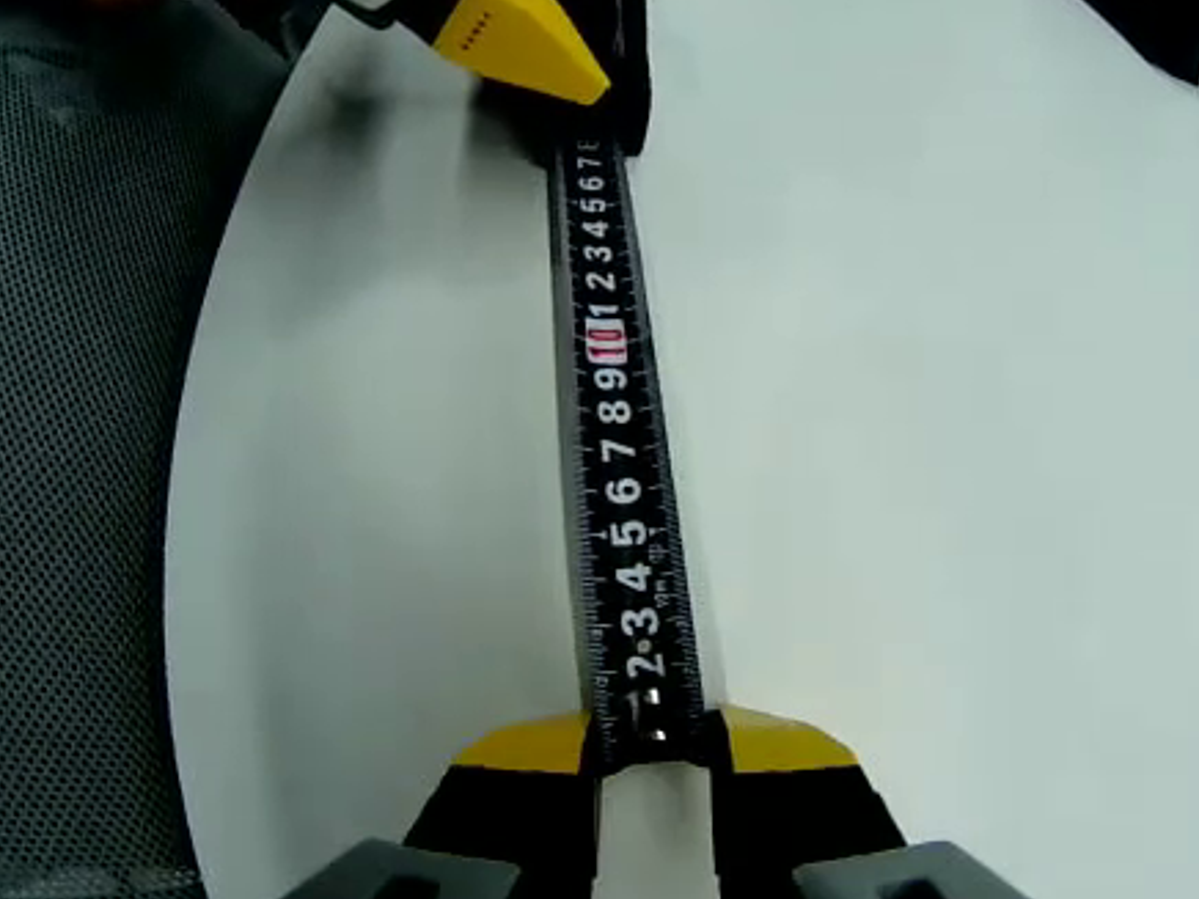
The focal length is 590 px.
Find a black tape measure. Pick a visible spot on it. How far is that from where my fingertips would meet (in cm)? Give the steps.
Where the fingertips would meet: pixel (657, 705), depth ≈ 12.5 cm
Black tape measure: pixel (625, 540), depth ≈ 12.5 cm
Ahead = object depth - fingertip depth = 12.5 - 12.5 = 0.0 cm
Right of the fingertips ≈ -0.7 cm
Down from the fingertips ≈ -4.0 cm
Straight-line distance = √(ahead² + right² + down²) = √(0.0² + (-0.7)² + (-4.0)²) = 4.1 cm
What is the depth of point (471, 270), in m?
0.171
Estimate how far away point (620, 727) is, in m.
0.111
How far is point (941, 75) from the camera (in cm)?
20.3
